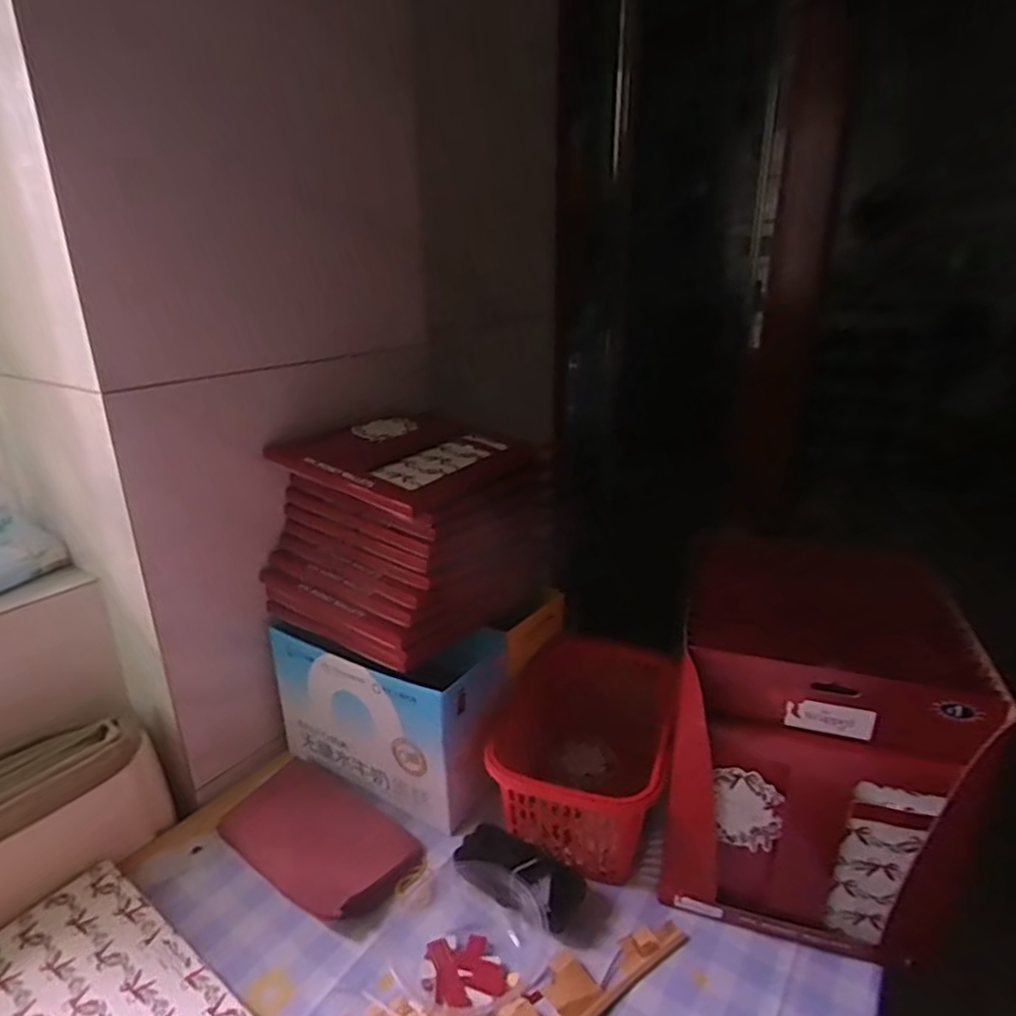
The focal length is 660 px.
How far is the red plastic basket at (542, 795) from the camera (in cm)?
65.0
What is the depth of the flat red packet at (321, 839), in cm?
61.9
